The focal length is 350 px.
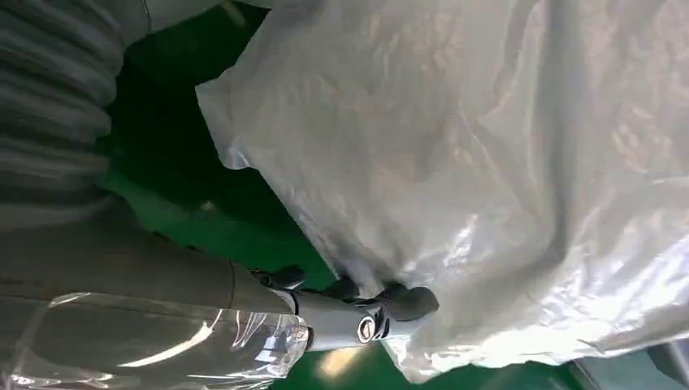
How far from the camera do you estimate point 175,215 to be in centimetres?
18.8

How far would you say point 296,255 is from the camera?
22.1 cm

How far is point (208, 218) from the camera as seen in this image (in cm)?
19.5

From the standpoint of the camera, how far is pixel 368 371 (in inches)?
9.85

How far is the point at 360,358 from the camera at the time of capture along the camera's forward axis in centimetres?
24.5

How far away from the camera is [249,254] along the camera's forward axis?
8.26 inches

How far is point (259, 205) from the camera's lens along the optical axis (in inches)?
8.00

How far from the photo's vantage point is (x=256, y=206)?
0.665 ft

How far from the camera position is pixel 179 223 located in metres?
0.190
